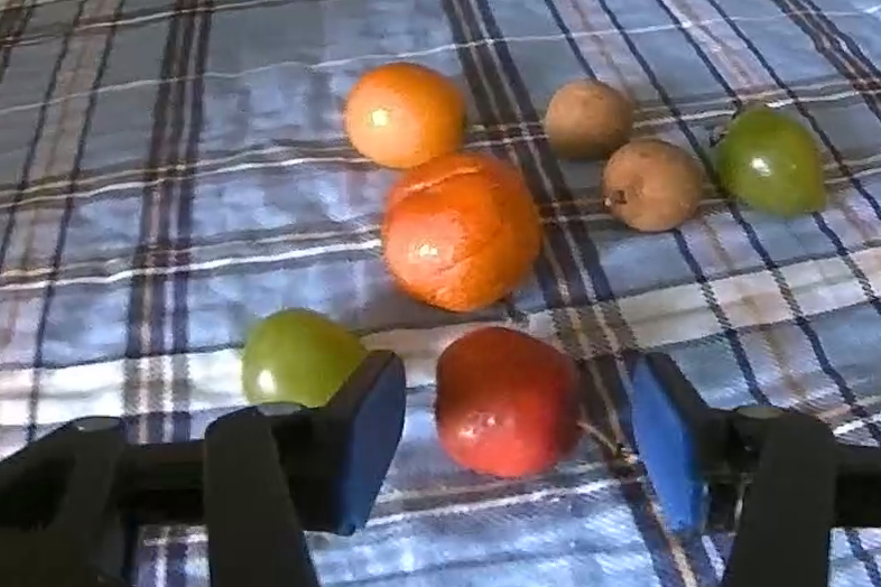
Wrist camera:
Input: Putting the green fruit at (294, 361) and the red fruit at (509, 403) in a lunchbox without changing their sideways order in the image, on which side does the green fruit at (294, 361) end up: left or right?
Output: Left.
Input: In a left-to-right mirrored copy of this picture, which half holds the green fruit at (294, 361): left or right?
Output: Right.
Input: Suppose a half-photo thumbnail must exclude the part of the plaid cloth at (74, 90). Which half, left or right, should it show?
Output: Right.
